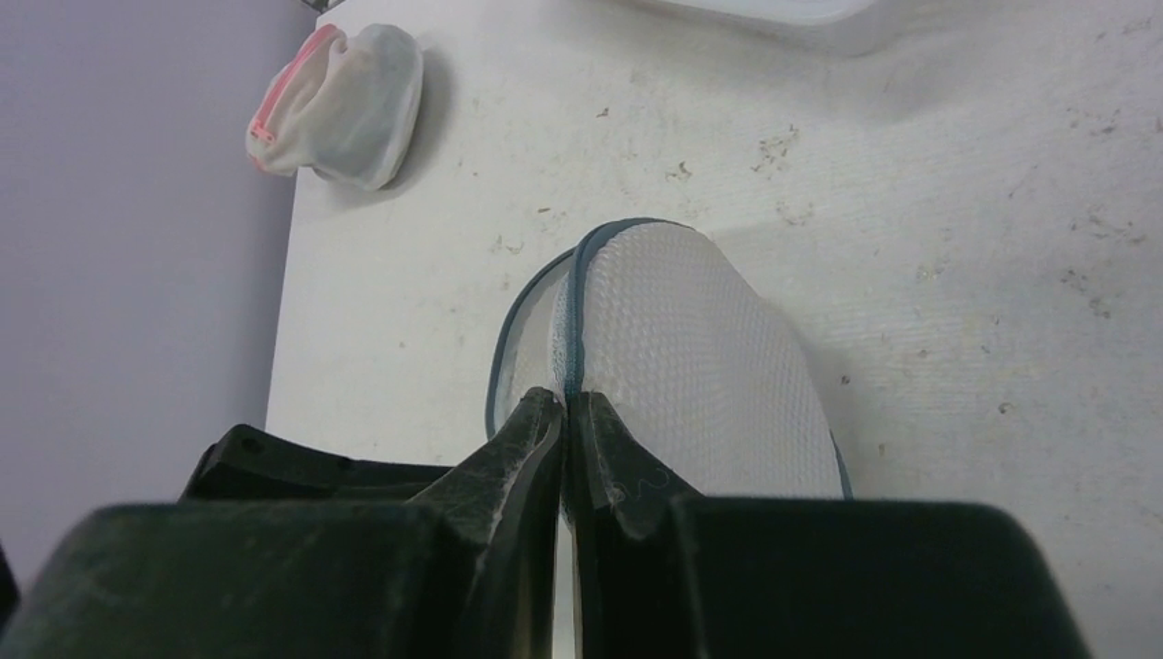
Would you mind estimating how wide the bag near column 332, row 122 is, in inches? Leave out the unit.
5.2
